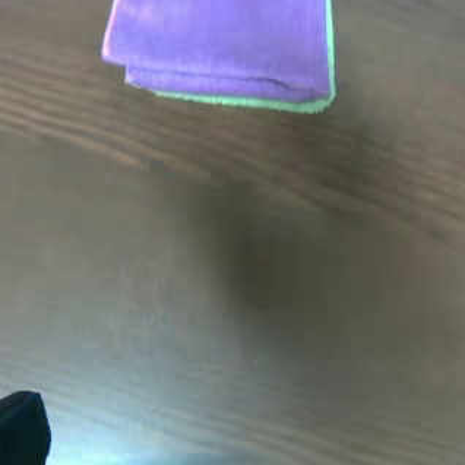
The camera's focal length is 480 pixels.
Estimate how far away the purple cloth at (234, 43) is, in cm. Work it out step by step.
True span ≈ 15.6 cm
Edge pixels: (104, 43), (326, 43)
Span in the image = 326 − 104 = 222 px
Depth = focal length × true span ÷ span in the image = 480 × 15.6 ÷ 222 = 33.7 cm
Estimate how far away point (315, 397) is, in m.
0.33
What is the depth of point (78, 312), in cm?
31.9
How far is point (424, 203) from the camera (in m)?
0.38
